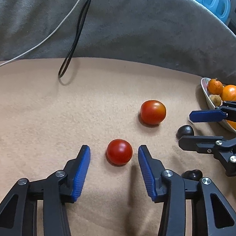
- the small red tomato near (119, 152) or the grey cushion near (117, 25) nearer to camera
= small red tomato
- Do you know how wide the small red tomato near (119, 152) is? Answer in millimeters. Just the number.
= 25
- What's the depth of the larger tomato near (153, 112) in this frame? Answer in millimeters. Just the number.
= 151
